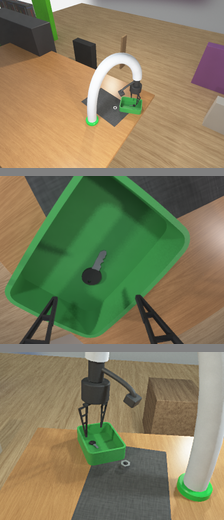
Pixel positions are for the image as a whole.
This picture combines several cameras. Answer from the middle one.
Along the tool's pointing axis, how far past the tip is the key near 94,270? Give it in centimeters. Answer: 4.6 cm.
